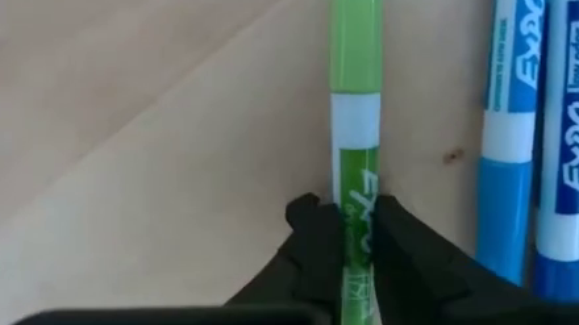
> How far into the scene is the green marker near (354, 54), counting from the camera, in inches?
3.3 inches
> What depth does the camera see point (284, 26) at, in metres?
0.087 metres
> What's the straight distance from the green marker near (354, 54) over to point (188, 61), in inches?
1.4 inches
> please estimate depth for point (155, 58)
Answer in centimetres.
9.1 centimetres
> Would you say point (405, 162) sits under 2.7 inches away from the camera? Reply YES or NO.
NO
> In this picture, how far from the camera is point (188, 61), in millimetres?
91 millimetres
